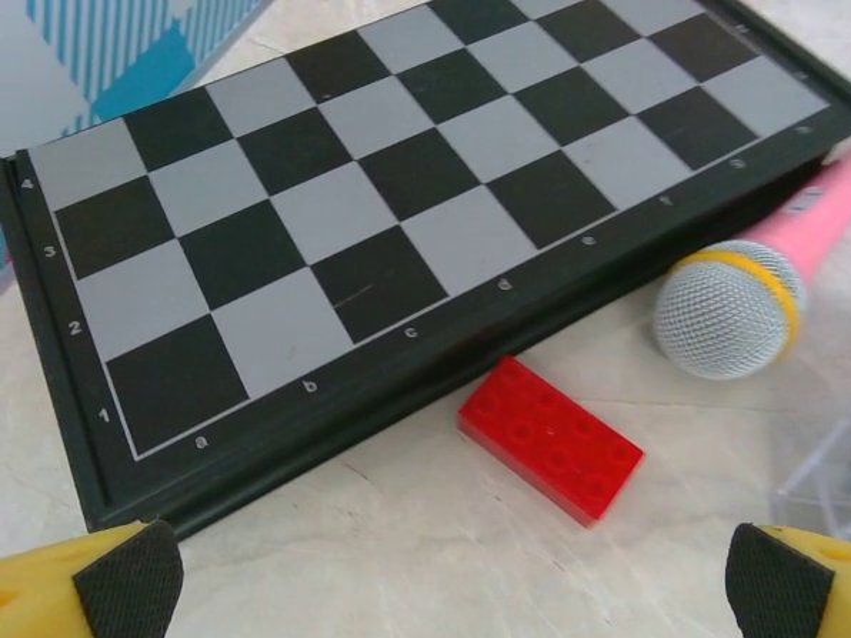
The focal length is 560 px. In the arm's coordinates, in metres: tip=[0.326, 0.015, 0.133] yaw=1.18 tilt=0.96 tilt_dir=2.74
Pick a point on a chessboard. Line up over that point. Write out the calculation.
Chessboard: pixel (414, 186)
Spot straight below the gripper: (446, 609)
Offset right in the picture ≈ -0.013 m
Offset up in the picture ≈ 0.156 m
Picture right, in the arm's axes = (cos(yaw), sin(yaw)) = (cos(1.18), sin(1.18)) = (0.381, 0.925)
Picture up, in the arm's axes = (-sin(yaw), cos(yaw)) = (-0.925, 0.381)
Move = offset right · picture right + offset up · picture up = -0.013 · (0.381, 0.925) + 0.156 · (-0.925, 0.381) = (-0.149, 0.047) m
Target = tip + move = (0.326, 0.015) + (-0.149, 0.047) = (0.177, 0.062) m
Length of the move = √((-0.149)² + 0.047²) = 0.156 m
Already lined up (within 0.02 m)? 0.156 ≥ 0.02, so no
